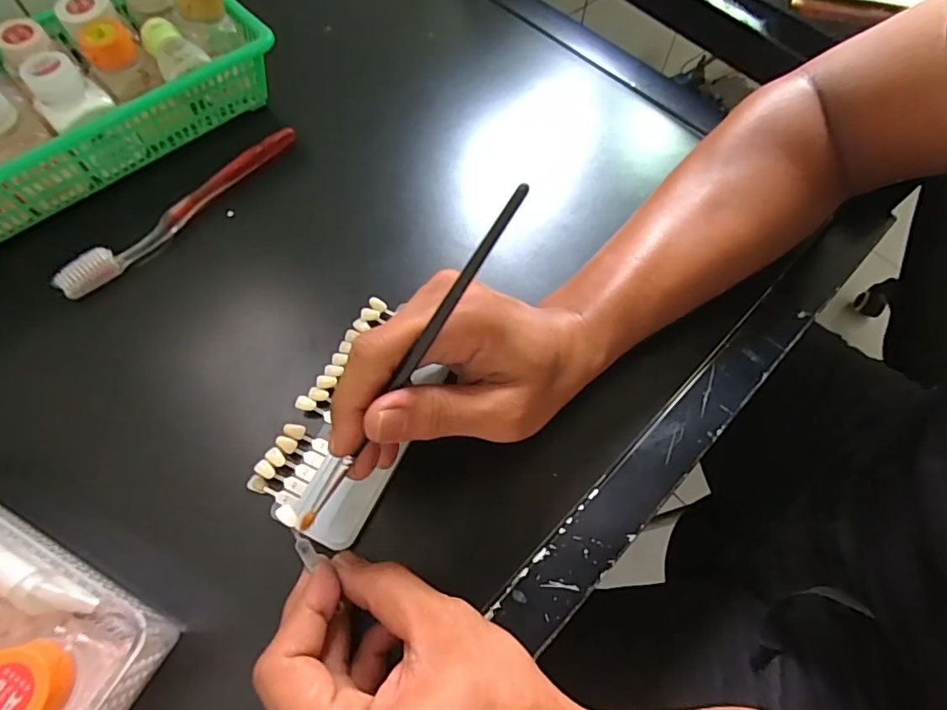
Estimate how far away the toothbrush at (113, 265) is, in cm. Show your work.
Edge pixels: (56, 288), (295, 138)
Actual span across the line of sight ≈ 19.6 cm
Apparent span = √((295 - 56)² + (288 - 138)²) = 282 px
Focal length ≈ 520 px
Depth = focal length × actual span / apparent span = 520 × 19.6 / 282 = 36.1 cm
